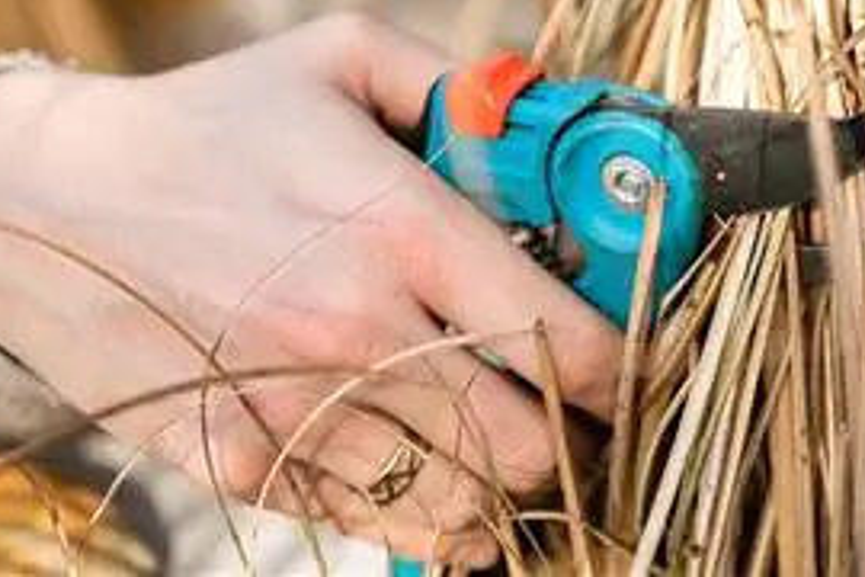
1. does the cutting blade at column 757, row 155 sit further than 70 inches away from the lens
True or false?
False.
2. Give me the depth of the pruning shears at column 616, row 171. Report lengths in inches. Tell me briefly.
The depth of the pruning shears at column 616, row 171 is 29.3 inches.
3. Give me the range from the camera to the spot at pixel column 309, row 222. Report lengths in inches. Tell me briefly.
In camera coordinates, the spot at pixel column 309, row 222 has a depth of 31.5 inches.
4. Find the depth of the spot at pixel column 658, row 344. Report lengths in inches. Tell me briefly.
The z-distance from the camera to the spot at pixel column 658, row 344 is 29.4 inches.
5. Depth reading at the spot at pixel column 607, row 325 (inches)? Tell me briefly.
The distance from the camera to the spot at pixel column 607, row 325 is 29.9 inches.
